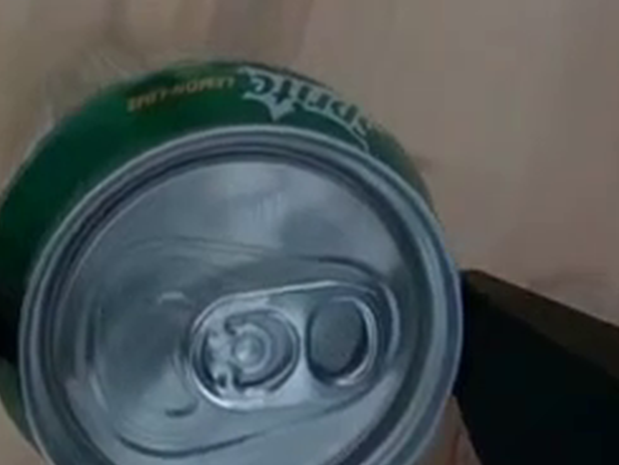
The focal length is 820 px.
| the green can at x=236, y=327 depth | 9.9 centimeters |
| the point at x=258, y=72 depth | 10.4 centimeters |
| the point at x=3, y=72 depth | 19.5 centimeters |
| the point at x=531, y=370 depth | 9.3 centimeters |
